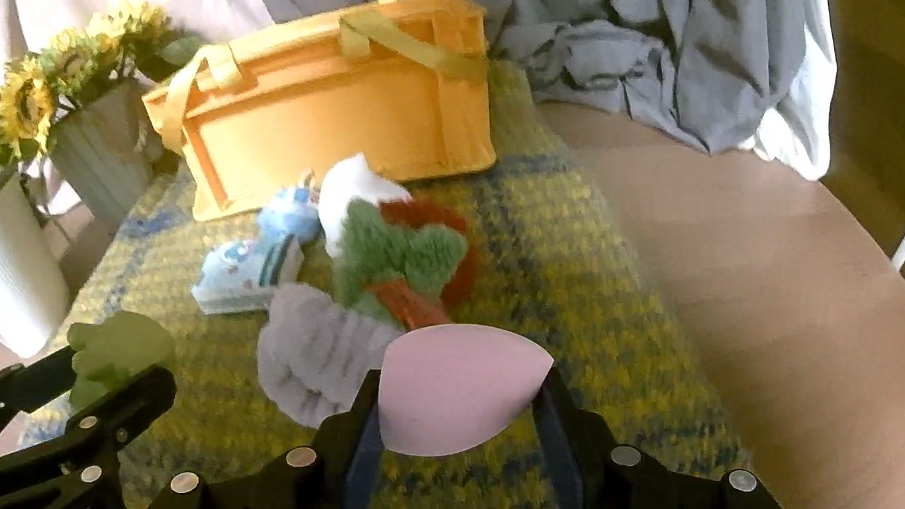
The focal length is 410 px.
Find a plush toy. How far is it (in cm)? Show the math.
Pixel: (380, 253)
Opposite edges: (342, 251), (447, 283)
Apparent span = sqrt((447 - 342)^2 + (283 - 251)^2) = 110 px
Physical span ≈ 5.7 cm
Distance from the camera = focal length * physical span / apparent span = 410 * 5.7 / 110 = 21.2 cm
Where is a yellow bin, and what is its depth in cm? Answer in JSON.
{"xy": [387, 79], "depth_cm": 28.0}
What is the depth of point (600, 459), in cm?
7.2
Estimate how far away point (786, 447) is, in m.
0.152
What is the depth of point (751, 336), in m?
0.207
